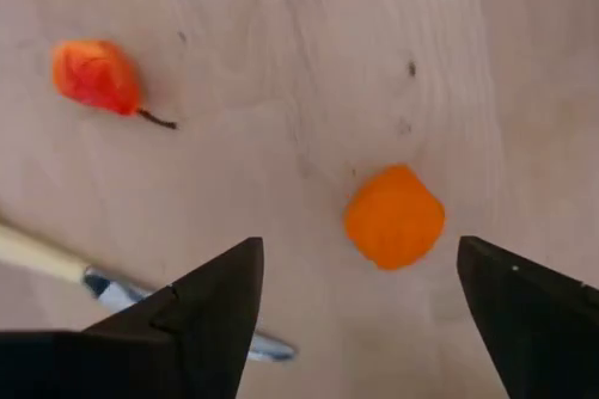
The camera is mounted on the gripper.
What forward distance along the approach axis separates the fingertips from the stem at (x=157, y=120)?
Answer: 0.081 meters
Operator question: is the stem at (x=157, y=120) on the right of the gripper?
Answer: No
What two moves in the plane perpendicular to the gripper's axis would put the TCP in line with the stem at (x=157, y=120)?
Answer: Left: 0.087 meters, up: 0.023 meters
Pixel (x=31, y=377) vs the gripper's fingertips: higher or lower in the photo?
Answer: Lower
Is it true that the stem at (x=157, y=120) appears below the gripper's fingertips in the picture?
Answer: No
